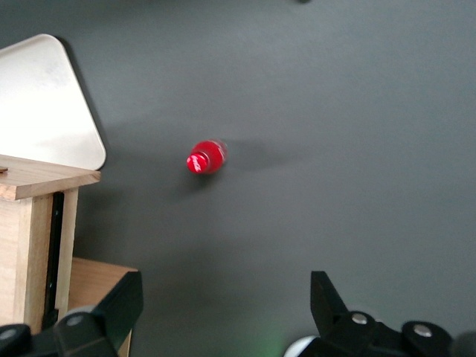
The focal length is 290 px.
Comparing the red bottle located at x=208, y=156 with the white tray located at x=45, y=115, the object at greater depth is the white tray.
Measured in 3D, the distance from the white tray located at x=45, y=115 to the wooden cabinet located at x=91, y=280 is 34cm.
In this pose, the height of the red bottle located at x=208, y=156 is 18cm.
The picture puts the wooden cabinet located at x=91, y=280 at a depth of 56cm.
